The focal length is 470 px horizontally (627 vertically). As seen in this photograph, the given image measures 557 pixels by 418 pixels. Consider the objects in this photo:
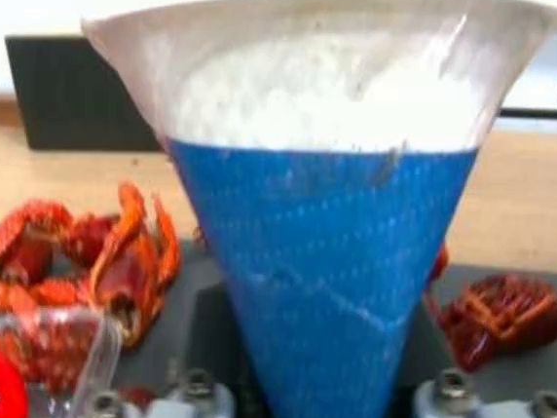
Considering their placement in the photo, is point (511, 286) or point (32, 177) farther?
point (32, 177)

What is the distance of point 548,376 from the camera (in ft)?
0.74

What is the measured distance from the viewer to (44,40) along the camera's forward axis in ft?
1.33

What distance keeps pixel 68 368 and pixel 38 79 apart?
0.29 m

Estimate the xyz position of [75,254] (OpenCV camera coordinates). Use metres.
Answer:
(-0.111, 0.019, 0.252)

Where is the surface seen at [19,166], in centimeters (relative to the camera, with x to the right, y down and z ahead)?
(-23.3, -2.9, 41.8)

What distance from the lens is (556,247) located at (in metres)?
0.32

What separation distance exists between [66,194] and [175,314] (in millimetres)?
172

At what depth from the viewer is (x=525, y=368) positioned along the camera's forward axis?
22.8 cm

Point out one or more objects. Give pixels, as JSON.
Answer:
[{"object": "blue paper cup", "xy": [325, 304]}]

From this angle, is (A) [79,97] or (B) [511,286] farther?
(A) [79,97]

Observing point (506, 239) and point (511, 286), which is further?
point (506, 239)

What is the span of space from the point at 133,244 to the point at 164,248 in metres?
0.03

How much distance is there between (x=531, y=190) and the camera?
0.39 meters

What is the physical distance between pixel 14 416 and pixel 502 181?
0.38 meters

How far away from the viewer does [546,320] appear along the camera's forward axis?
0.708 feet

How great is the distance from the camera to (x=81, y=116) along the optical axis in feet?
1.40

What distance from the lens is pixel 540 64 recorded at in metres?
2.29
